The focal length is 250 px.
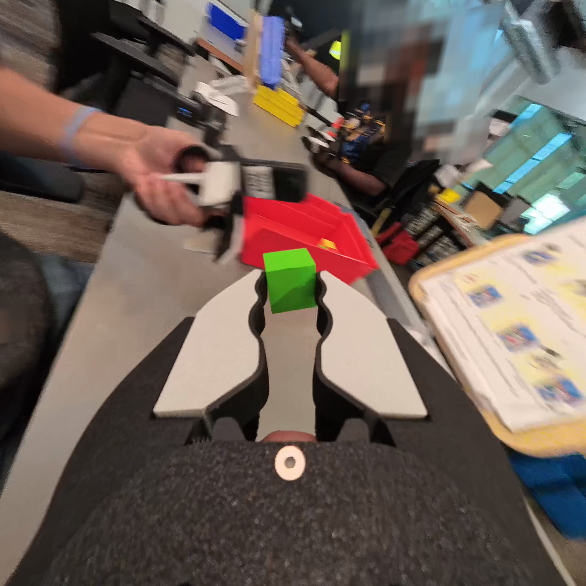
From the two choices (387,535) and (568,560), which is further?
(568,560)

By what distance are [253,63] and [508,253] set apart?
41.86 inches

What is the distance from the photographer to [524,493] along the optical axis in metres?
1.527

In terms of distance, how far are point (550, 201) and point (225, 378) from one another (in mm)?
7315

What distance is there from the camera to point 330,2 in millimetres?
2675

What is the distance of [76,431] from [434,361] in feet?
1.005

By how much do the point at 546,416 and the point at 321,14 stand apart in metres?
4.045

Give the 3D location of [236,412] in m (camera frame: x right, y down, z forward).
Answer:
(-0.016, 0.033, 0.068)

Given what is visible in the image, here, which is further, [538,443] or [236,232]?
[538,443]

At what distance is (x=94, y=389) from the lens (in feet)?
0.828

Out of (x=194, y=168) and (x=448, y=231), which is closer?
(x=194, y=168)

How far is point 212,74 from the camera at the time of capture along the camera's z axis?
51.38 inches

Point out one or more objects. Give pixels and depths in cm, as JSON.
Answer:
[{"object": "grey table", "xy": [142, 301], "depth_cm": 33.5}, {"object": "red bin", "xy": [317, 228], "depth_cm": 67.8}, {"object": "green cube", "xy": [289, 279], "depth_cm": 12.4}]

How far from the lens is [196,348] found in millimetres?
80

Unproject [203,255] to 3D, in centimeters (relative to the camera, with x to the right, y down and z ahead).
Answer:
(-16.1, -6.8, 44.4)

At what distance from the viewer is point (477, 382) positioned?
384mm

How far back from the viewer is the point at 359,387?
68 millimetres

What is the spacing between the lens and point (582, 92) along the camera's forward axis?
12.710 feet
